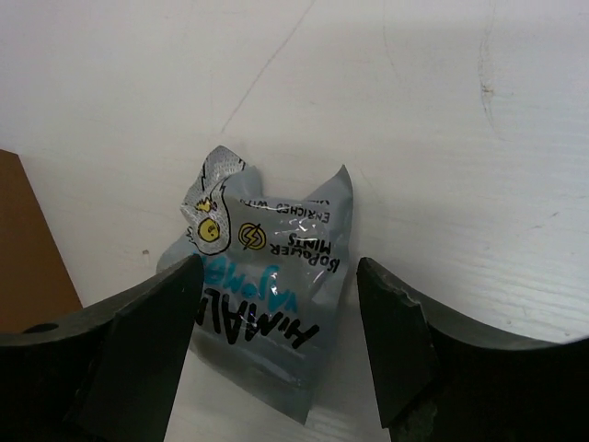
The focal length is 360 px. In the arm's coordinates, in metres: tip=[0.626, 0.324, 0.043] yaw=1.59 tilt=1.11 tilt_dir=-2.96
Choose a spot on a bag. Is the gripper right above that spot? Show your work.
Bag: pixel (274, 253)
Going straight down, the gripper lands at: (279, 266)
Error right in the picture: about 0.001 m
Error up in the picture: about 0.004 m
Picture right, in the arm's axes = (cos(yaw), sin(yaw)) = (cos(1.59), sin(1.59)) = (-0.019, 1.000)
Picture up, in the arm's axes = (-sin(yaw), cos(yaw)) = (-1.000, -0.019)
Move = error right * picture right + error up * picture up = 0.001 * (-0.019, 1.000) + 0.004 * (-1.000, -0.019) = (-0.004, 0.001) m
New position = tip + move = (0.626, 0.324) + (-0.004, 0.001) = (0.622, 0.325) m
Length of the move = sqrt((-0.004)^2 + 0.001^2) = 0.004 m
Lined up (within 0.02 m)? 0.004 < 0.02, so yes
